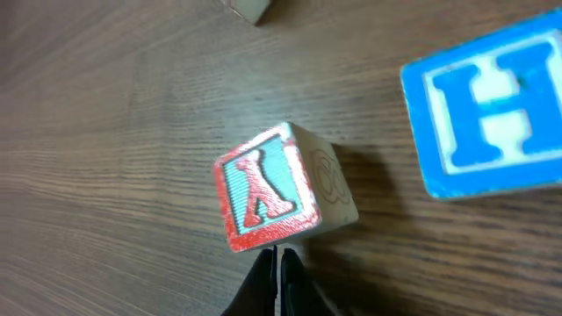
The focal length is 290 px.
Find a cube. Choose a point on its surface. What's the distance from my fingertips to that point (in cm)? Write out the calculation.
Where the fingertips would meet: pixel (277, 262), depth ≈ 9.5 cm
Cube: pixel (285, 200), depth ≈ 7.3 cm
Ahead = object depth - fingertip depth = 7.3 - 9.5 = -2.2 cm
Right of the fingertips ≈ 0.2 cm
Down from the fingertips ≈ -2.4 cm
Total distance = sqrt(ahead^2 + right^2 + down^2) = sqrt((-2.2)^2 + 0.2^2 + (-2.4)^2) = 3.3 cm
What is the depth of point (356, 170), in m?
0.096
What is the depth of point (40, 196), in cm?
23.7
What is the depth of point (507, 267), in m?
0.072
